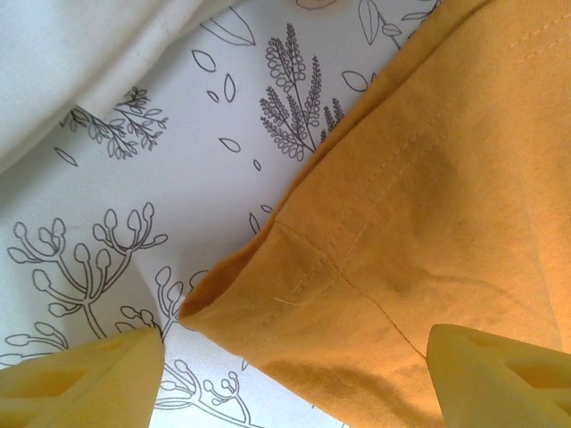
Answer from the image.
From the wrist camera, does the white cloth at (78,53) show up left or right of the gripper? left
